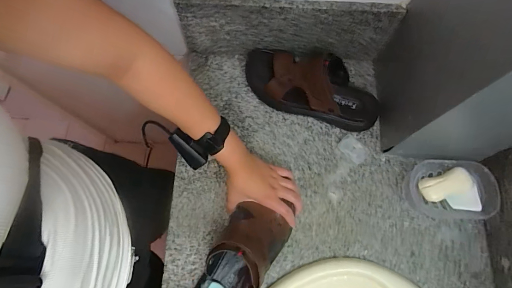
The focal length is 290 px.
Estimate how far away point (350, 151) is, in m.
0.576
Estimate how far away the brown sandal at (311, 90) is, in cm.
58.0
